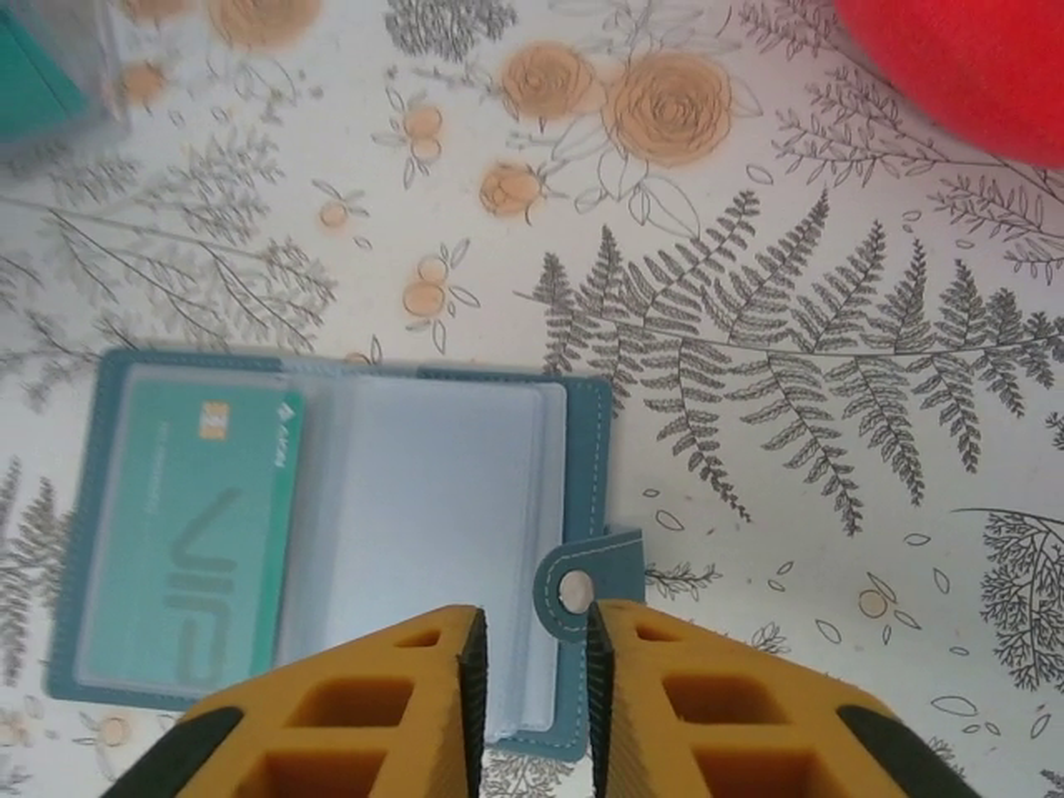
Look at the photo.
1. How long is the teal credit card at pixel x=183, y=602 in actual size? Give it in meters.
about 0.091 meters
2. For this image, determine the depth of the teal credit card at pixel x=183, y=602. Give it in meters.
about 0.189 meters
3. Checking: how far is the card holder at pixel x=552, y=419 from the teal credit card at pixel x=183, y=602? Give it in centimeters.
about 12.0 centimeters
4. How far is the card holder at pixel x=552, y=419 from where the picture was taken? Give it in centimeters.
about 18.9 centimeters
